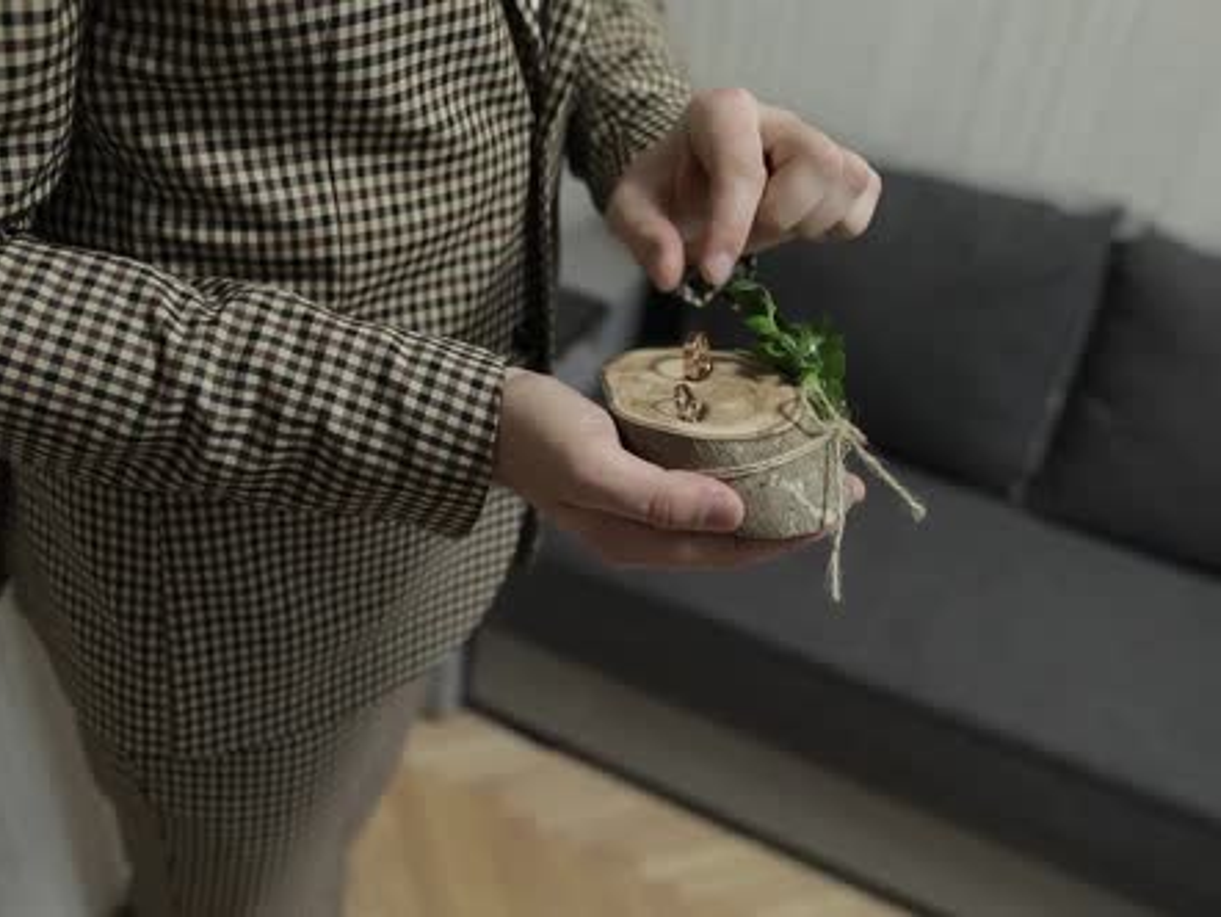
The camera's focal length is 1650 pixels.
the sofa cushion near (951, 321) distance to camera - 217 centimetres.
